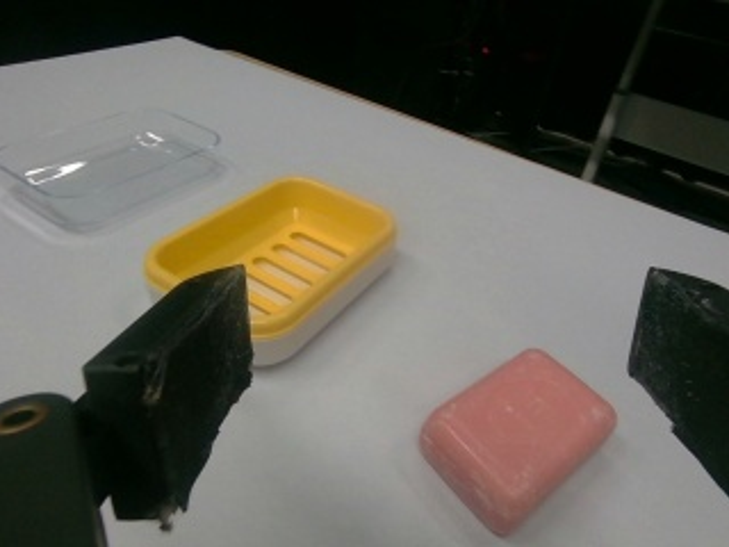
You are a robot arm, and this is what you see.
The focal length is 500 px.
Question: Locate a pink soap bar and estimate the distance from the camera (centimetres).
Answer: (518,436), 19.9 cm

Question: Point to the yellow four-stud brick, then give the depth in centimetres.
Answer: not visible

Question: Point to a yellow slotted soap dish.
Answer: (276,267)

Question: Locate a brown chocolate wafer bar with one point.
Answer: no brown chocolate wafer bar in this image

